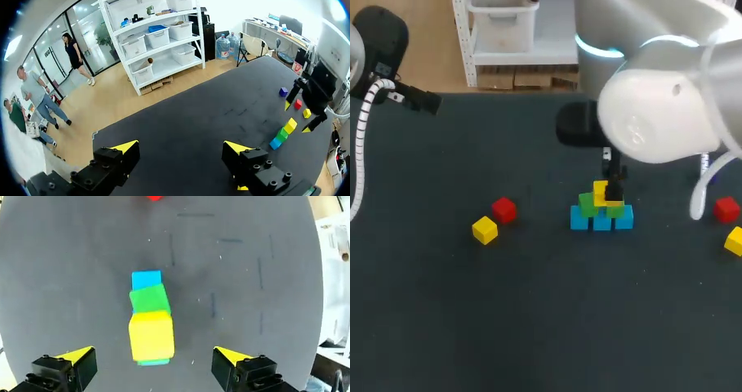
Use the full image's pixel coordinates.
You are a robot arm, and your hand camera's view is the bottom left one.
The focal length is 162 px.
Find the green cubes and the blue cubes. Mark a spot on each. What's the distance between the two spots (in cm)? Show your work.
Green cubes: pixel (149, 299), depth ≈ 13.8 cm
Blue cubes: pixel (146, 278), depth ≈ 16.6 cm
Offset in the image plane ≈ 2.1 cm
Depth offset = 16.6 - 13.8 = 2.8 cm
Distance = sqrt(offset in the image plane^2 + depth offset^2) = sqrt(2.1^2 + 2.8^2) = 3.5 cm
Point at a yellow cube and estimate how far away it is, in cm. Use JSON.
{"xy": [151, 335], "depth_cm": 10.9}
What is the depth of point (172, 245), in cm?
19.3
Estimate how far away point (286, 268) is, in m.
0.203
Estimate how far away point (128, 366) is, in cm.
20.1
